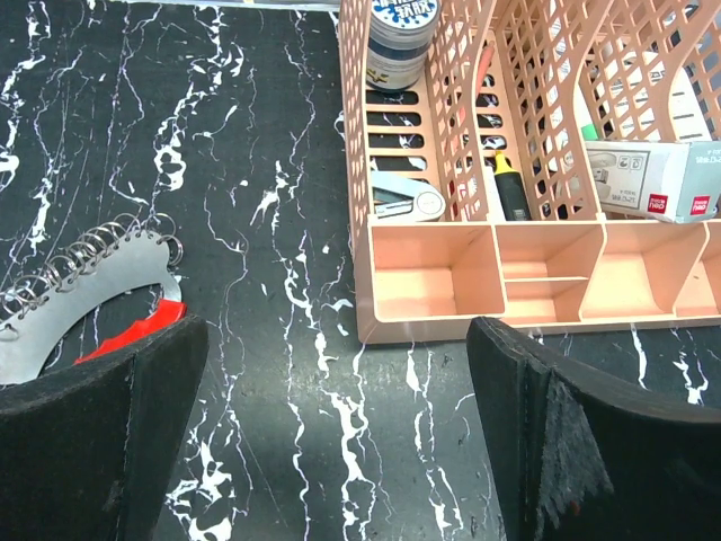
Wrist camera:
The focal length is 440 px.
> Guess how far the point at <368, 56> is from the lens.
38.1 centimetres
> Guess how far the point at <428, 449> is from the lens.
32.7 centimetres
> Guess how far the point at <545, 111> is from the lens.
36.9 centimetres
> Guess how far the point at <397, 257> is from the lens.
33.8 centimetres
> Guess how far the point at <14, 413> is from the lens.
6.6 centimetres
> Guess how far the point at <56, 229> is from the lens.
34.3 centimetres
